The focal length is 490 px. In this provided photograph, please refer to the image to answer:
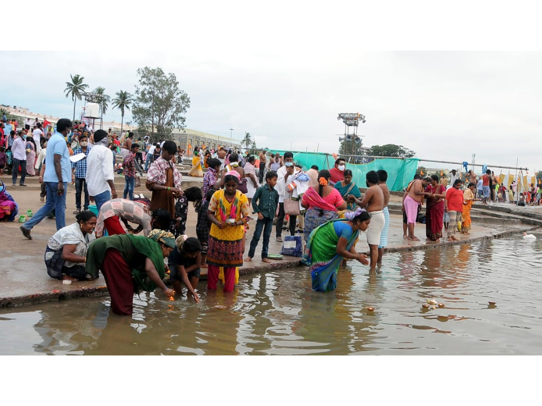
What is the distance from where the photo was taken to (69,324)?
4.84m

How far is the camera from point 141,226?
6.48 meters

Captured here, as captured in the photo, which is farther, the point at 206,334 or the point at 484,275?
the point at 484,275

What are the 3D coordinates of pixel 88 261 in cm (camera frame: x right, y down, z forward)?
(-193, 62, 516)

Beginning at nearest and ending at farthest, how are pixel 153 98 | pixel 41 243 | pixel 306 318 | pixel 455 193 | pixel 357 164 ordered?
pixel 306 318 < pixel 41 243 < pixel 455 193 < pixel 357 164 < pixel 153 98

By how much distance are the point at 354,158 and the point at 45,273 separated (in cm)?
2307

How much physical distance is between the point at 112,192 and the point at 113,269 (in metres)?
3.00

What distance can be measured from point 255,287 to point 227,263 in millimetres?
758

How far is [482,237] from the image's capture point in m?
14.3

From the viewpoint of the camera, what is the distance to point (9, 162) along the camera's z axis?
707 inches

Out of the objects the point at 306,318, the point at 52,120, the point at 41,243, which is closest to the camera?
the point at 306,318

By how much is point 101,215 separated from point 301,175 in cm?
474

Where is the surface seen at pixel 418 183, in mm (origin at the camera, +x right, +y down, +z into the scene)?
(3618, -471, 11984)

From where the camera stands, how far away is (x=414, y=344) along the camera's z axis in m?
4.80

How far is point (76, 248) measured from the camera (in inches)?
231

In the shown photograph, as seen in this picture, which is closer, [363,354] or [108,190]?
[363,354]

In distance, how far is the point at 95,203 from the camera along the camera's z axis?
349 inches

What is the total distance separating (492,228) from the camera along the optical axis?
17859mm

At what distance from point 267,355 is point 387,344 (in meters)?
1.24

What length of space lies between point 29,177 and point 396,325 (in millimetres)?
16194

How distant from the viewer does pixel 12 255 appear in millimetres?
6766

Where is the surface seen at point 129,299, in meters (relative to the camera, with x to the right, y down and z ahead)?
(-1.51, 1.03, 5.21)

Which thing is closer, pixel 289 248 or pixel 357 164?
pixel 289 248
